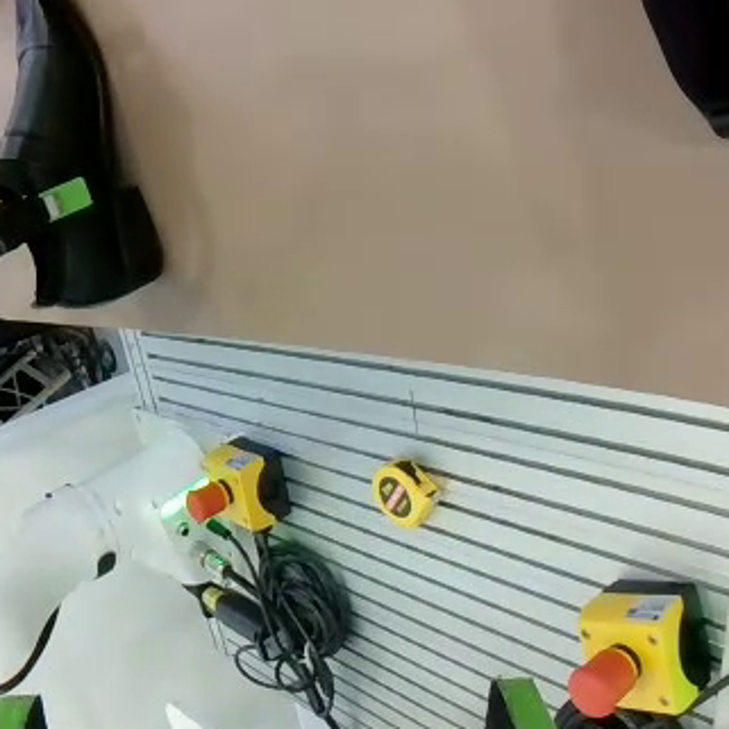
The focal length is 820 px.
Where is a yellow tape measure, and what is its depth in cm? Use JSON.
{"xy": [403, 489], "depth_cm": 71.4}
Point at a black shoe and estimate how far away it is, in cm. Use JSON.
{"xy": [96, 255], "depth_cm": 59.1}
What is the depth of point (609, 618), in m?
0.531
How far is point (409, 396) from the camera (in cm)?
68.6
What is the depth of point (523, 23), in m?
0.308
